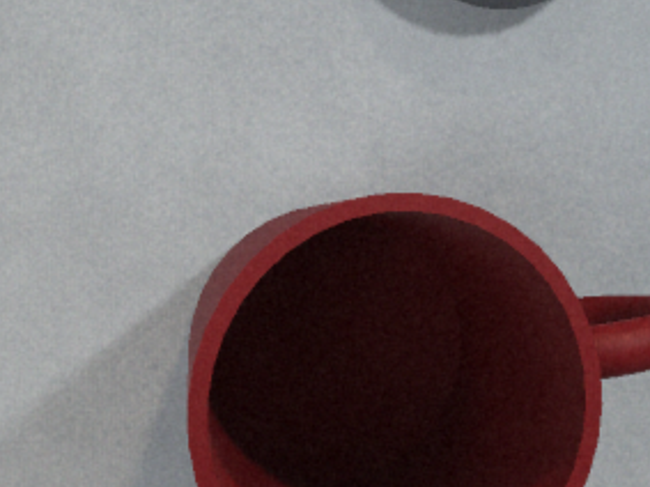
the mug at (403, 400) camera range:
243 millimeters
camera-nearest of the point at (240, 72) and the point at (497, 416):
the point at (497, 416)
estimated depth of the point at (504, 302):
201 millimeters
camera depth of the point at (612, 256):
254 millimeters
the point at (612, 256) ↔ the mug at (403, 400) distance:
67 millimeters
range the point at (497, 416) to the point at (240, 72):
102 millimeters
